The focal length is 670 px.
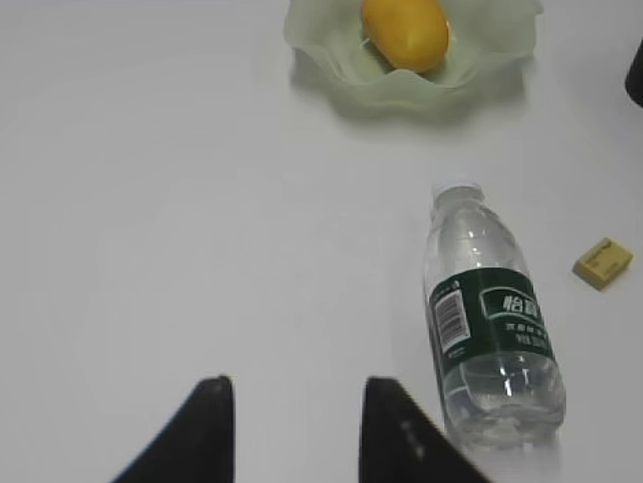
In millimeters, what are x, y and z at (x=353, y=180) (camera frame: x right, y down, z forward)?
(23, -46, 507)

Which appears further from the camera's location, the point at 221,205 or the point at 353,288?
the point at 221,205

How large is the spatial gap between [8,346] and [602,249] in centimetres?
38.1

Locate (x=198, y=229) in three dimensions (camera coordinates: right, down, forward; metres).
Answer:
(-0.087, -0.008, 0.469)

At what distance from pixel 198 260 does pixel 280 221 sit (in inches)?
2.58

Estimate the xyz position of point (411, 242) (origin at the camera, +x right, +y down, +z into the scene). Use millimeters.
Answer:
(62, 0, 469)

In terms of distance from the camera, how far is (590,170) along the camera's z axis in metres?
0.521

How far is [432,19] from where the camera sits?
0.562 m

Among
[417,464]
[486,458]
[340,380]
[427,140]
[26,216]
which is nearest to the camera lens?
[417,464]

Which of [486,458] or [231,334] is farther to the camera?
[231,334]

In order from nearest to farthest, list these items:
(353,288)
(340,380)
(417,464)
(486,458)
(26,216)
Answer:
1. (417,464)
2. (486,458)
3. (340,380)
4. (353,288)
5. (26,216)

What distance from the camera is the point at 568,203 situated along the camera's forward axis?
1.632 ft

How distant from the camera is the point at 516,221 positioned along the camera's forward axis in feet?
1.590

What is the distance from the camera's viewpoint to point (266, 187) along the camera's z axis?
1.635 feet

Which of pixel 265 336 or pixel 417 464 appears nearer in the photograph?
pixel 417 464

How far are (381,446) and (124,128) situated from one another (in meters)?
0.485

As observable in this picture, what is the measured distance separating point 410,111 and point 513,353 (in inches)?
10.64

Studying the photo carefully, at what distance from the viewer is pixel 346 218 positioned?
1.577ft

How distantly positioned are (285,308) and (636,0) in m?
0.499

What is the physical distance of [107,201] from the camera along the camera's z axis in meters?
0.483

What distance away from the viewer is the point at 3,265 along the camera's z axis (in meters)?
0.441

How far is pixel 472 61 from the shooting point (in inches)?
23.86

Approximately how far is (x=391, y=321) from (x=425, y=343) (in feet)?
0.082
